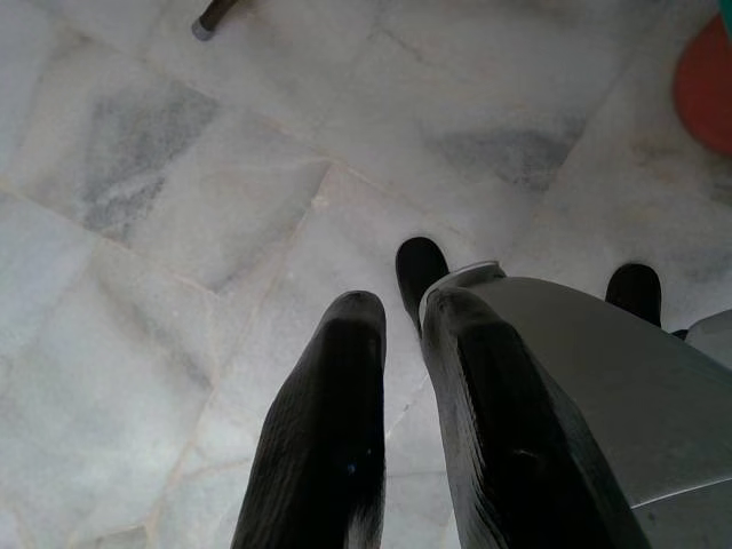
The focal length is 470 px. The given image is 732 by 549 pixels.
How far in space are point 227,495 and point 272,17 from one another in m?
0.702

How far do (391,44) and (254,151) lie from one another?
0.807 ft

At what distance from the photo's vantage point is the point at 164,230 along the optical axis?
67.7 centimetres

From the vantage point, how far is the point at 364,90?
0.654 meters

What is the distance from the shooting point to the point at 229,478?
27.24 inches

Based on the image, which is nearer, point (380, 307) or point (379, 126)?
point (380, 307)

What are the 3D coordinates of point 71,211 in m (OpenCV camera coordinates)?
(-0.444, -0.097, 0.685)

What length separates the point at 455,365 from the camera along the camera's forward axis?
0.072 meters

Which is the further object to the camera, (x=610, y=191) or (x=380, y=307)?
(x=610, y=191)

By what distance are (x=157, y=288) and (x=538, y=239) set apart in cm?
55.4

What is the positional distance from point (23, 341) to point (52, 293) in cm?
8.7

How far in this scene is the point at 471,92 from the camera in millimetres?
648

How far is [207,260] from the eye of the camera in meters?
0.675

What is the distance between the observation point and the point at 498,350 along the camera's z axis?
7.0cm

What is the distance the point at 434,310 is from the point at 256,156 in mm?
622

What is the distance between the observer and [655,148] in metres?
0.642

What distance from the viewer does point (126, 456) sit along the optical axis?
69.9 cm

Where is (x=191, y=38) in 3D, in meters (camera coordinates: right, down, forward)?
(-0.259, -0.344, 0.666)

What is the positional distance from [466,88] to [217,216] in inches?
15.61

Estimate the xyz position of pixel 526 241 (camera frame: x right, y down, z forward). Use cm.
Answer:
(21.9, -4.8, 65.2)

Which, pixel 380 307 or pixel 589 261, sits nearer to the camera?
pixel 380 307
